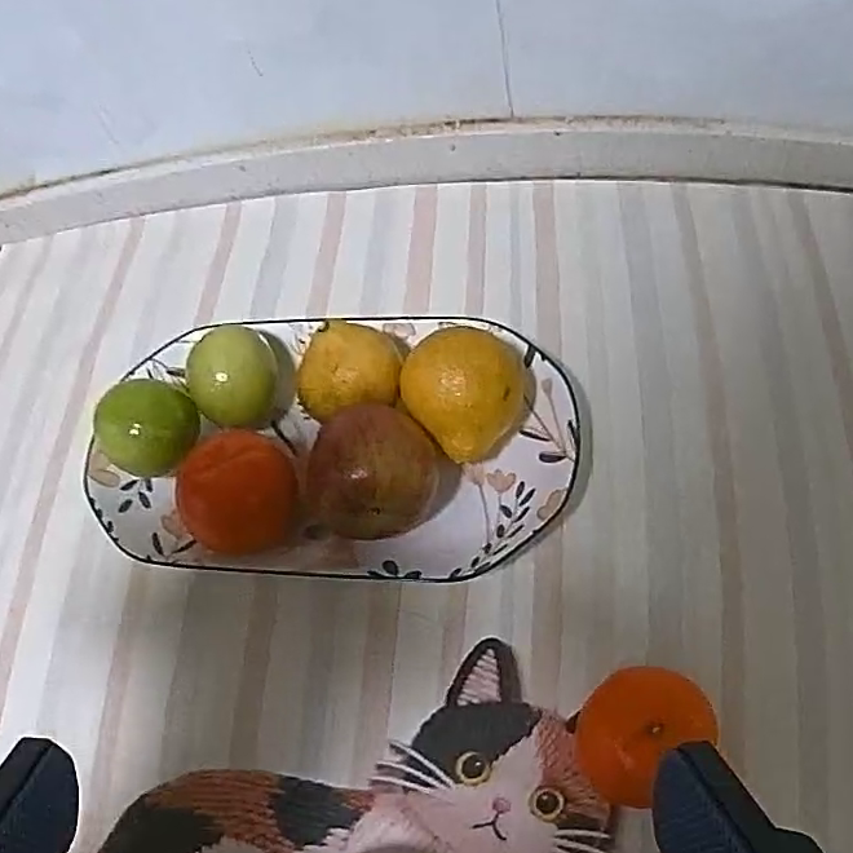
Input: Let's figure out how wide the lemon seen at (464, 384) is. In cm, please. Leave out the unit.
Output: 6.2
